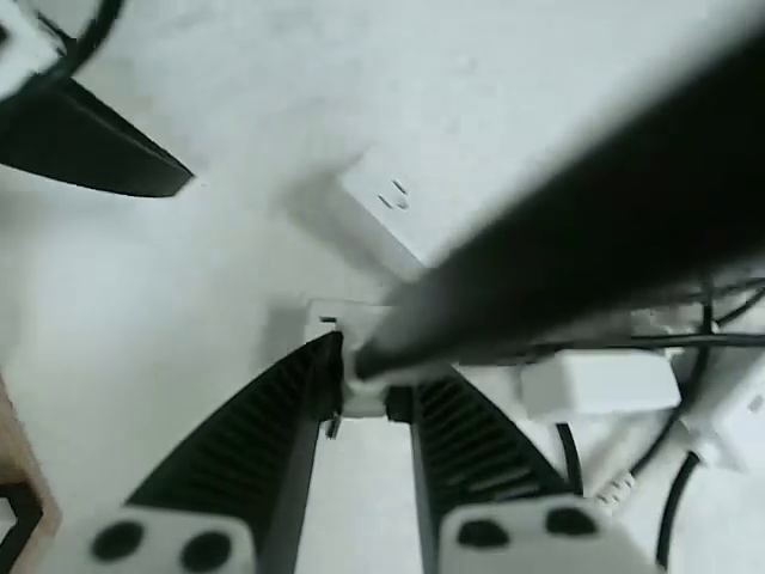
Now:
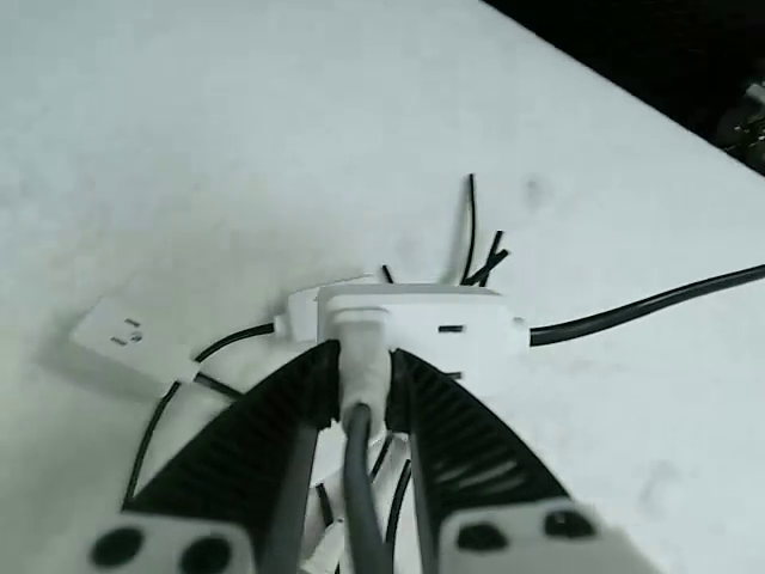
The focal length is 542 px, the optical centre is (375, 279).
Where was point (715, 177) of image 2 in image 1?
out of view
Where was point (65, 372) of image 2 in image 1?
[320, 222]
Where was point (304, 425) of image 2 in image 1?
on the gripper
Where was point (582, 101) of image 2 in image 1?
out of view
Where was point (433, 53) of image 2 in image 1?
out of view
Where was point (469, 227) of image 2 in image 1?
out of view
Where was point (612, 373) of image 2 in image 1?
out of view
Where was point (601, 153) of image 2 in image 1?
out of view
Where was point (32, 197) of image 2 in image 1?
[318, 35]
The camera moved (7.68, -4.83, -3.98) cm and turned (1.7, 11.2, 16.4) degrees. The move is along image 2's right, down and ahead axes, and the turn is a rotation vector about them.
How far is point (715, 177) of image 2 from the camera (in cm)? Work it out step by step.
Match in image 1: out of view, so can't triangulate
Depth by eye ≈ 38.0 cm
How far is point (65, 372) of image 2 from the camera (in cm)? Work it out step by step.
Match in image 1: (320, 222)
Lens distortion: small
Without the rotation = (320, 222) rotated by (-1.7, -11.2, -16.4) degrees = (199, 270)
Disparity in x = 199 - 65 = 134 px
Pixels from centre = 199 - 375 = -176 px
Depth = (focal length * move right - pixels from centre * move ahead) / disparity = (542 * 7.68 - (-176) * (-3.98)) / 134 = (4162.56 - 700.48) / 134 = 3462.08 / 134 = 25.8 cm
